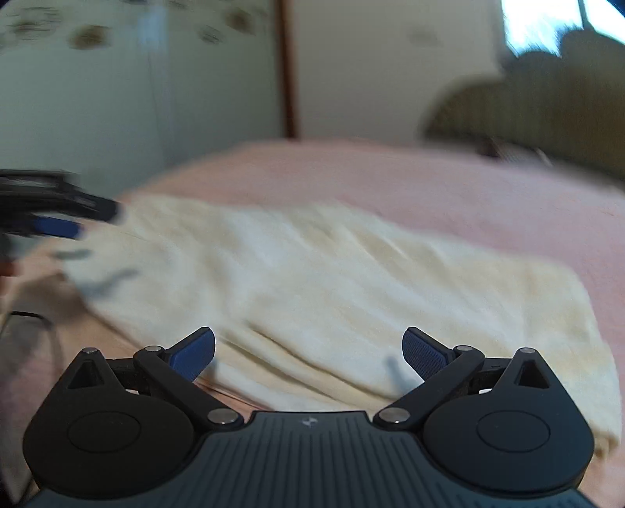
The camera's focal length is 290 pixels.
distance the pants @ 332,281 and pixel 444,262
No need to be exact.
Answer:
9 centimeters
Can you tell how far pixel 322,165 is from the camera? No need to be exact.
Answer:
57 centimeters
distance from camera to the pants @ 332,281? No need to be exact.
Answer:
23 centimeters
